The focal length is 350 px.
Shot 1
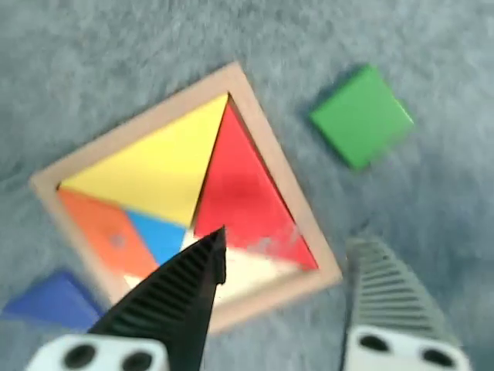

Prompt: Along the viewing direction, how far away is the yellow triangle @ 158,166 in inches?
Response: 6.8 in

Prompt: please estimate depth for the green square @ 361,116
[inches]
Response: 6.4 in

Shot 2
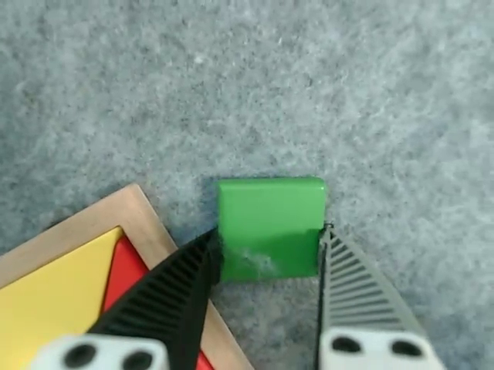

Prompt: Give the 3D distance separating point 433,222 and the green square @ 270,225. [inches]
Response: 2.3 in

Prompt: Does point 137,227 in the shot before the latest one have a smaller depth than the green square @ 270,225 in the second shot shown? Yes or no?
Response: No

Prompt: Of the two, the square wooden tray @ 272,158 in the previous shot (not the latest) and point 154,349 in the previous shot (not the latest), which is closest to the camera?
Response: Point 154,349 in the previous shot (not the latest)

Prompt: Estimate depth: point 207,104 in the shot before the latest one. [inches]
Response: 6.5 in

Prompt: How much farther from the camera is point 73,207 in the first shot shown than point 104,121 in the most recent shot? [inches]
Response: 2.5 in

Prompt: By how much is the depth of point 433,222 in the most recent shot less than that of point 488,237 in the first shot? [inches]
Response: 2.5 in

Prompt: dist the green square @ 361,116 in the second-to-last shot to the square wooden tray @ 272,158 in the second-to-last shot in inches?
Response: 1.8 in

